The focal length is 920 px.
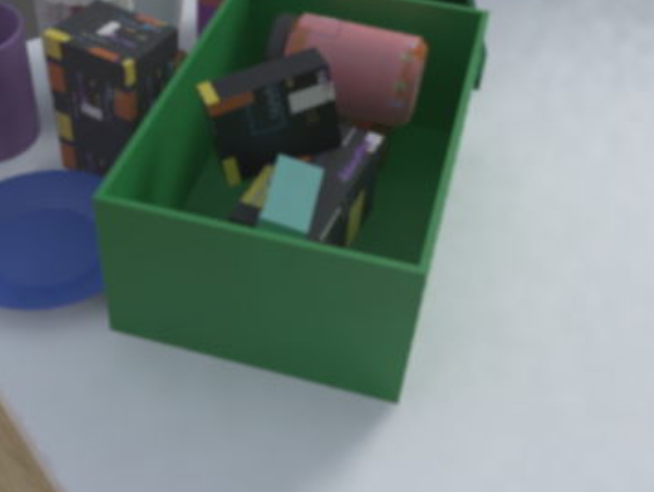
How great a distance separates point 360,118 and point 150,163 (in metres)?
0.195

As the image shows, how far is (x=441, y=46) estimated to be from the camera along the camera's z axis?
751 millimetres

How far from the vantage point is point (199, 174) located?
73.6cm

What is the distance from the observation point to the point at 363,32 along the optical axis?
27.26 inches

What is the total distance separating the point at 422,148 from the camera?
786 mm

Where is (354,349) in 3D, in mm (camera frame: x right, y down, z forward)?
(17, 64, 570)

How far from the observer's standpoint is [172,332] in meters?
0.605

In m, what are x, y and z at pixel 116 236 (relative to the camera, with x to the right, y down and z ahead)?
(-0.128, -0.006, 0.555)

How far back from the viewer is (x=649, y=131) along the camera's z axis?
0.832 metres

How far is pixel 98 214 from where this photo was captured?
0.545m

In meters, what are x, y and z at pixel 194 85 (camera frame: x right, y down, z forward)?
(-0.097, -0.117, 0.668)

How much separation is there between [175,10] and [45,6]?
5.91 inches

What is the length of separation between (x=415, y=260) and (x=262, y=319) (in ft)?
0.524

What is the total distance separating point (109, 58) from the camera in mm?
635

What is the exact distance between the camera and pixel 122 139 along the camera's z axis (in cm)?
67.8
